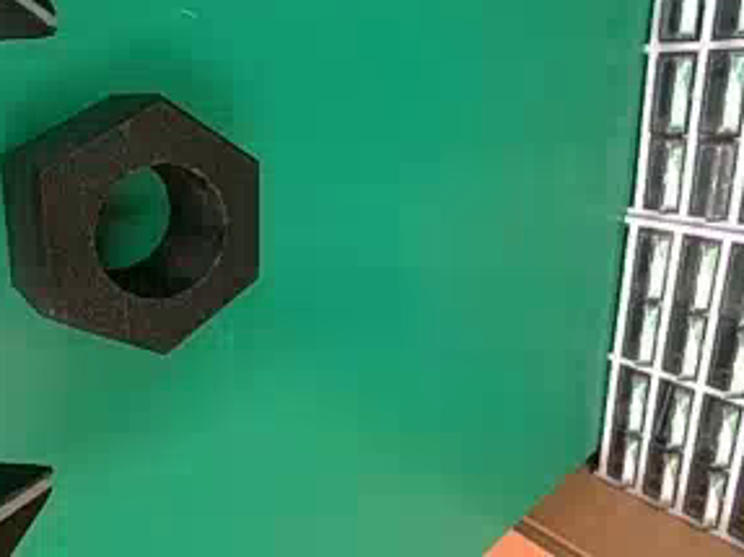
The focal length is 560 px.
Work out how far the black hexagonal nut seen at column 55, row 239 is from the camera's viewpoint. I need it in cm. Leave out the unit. 18.2
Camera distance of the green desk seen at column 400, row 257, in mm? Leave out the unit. 370
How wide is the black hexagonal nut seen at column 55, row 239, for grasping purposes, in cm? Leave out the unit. 9.3
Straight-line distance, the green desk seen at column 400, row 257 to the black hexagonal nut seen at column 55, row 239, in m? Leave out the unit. 0.232
